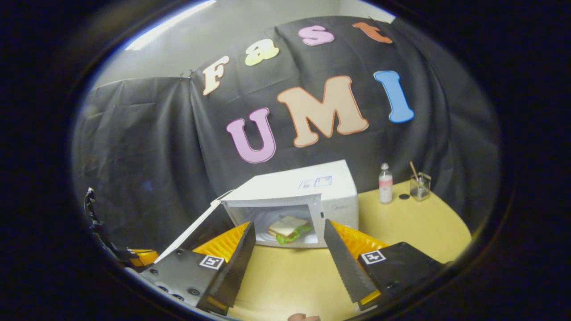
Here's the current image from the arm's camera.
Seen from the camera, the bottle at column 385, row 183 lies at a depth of 18 inches.
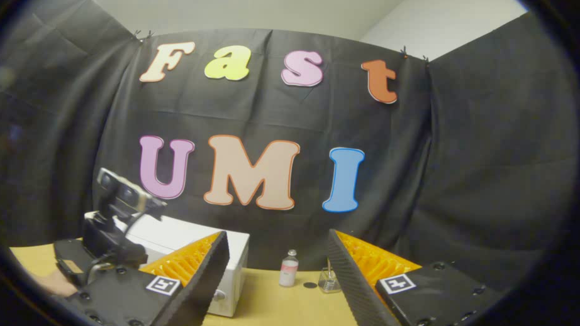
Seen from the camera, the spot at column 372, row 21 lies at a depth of 64 inches.
